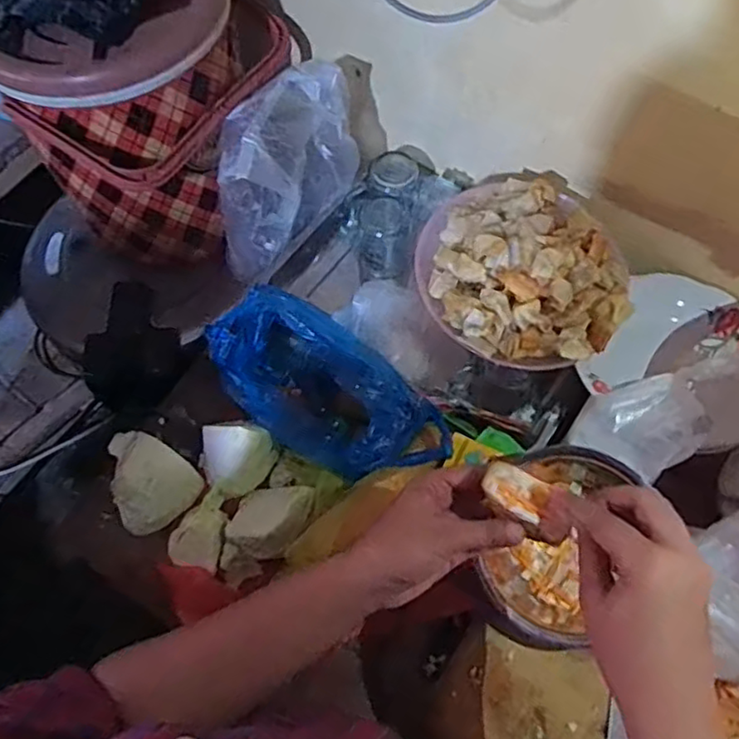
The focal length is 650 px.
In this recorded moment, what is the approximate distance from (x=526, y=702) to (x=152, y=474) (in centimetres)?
42.5

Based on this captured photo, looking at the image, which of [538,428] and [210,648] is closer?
[210,648]

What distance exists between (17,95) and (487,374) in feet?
1.85

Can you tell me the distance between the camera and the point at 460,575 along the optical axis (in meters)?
0.67

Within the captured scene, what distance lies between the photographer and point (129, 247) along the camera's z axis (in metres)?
0.89

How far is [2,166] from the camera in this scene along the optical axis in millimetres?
1042

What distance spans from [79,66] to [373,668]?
660mm

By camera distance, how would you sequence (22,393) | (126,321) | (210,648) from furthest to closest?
(22,393) > (126,321) > (210,648)

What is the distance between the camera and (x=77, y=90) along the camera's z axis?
657mm

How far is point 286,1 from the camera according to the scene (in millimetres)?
812

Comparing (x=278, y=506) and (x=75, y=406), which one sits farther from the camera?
(x=75, y=406)

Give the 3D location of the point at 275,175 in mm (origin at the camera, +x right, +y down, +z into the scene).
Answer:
(-106, -218, 733)

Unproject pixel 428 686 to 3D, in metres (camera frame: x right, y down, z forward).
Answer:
(0.056, 0.305, 0.628)

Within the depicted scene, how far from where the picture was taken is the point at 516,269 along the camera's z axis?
0.63 m

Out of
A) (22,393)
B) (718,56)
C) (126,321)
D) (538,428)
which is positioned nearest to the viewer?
(718,56)

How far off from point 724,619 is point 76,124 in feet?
2.54

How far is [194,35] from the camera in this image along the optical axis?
0.67 metres

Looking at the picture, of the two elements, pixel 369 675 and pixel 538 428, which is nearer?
pixel 369 675

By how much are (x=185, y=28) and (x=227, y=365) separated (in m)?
0.35

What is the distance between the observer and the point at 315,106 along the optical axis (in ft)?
2.39

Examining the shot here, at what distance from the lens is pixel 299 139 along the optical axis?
0.74 metres

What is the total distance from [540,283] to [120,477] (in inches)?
17.98

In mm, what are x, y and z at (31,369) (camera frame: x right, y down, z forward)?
(-752, 1, 1454)
